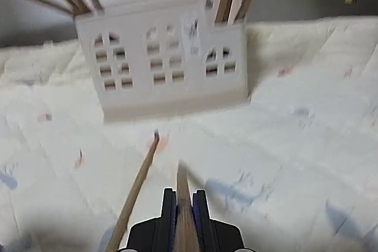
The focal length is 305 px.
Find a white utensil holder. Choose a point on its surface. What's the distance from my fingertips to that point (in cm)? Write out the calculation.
Where the fingertips would meet: at (182, 206), depth ≈ 12.9 cm
White utensil holder: at (169, 68), depth ≈ 34.7 cm
Forward = object depth - fingertip depth = 34.7 - 12.9 = 21.8 cm
Right of the fingertips ≈ -1.3 cm
Down from the fingertips ≈ -9.8 cm
Straight-line distance = √(forward² + right² + down²) = √(21.8² + (-1.3)² + (-9.8)²) = 23.9 cm
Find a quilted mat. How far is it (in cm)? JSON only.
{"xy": [354, 162], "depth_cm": 26.0}
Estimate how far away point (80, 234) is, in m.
0.245
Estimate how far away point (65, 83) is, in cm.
47.8
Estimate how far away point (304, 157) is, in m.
0.282
